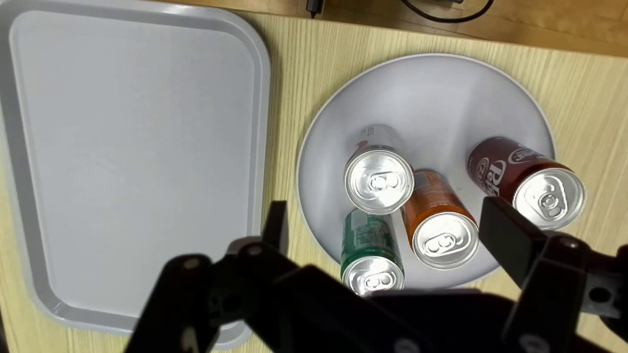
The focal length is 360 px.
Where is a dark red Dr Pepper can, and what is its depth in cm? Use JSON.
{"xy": [500, 172], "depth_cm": 30.6}
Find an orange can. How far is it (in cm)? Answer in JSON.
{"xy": [434, 201], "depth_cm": 31.0}
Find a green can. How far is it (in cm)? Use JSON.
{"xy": [370, 235], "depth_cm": 33.8}
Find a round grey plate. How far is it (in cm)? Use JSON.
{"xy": [427, 93], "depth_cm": 35.8}
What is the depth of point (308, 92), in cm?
37.3
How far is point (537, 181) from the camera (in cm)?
27.4
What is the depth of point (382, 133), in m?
0.33
